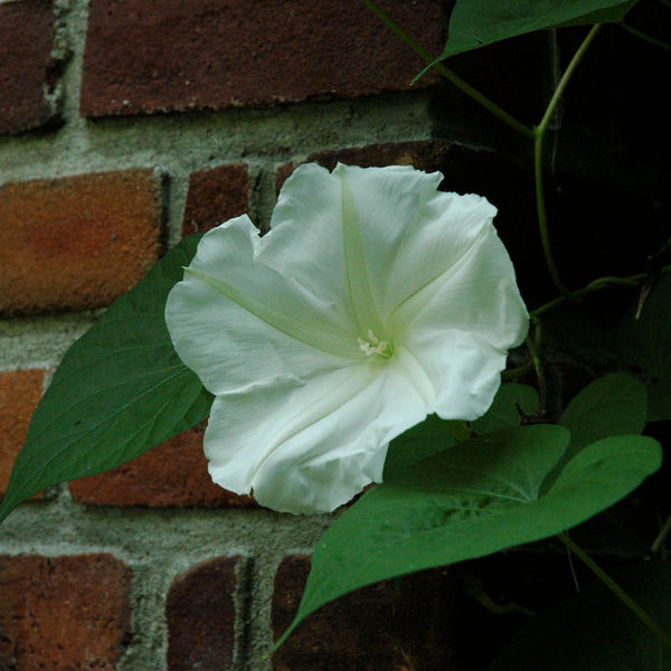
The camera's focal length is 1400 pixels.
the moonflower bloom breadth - 13.1 cm
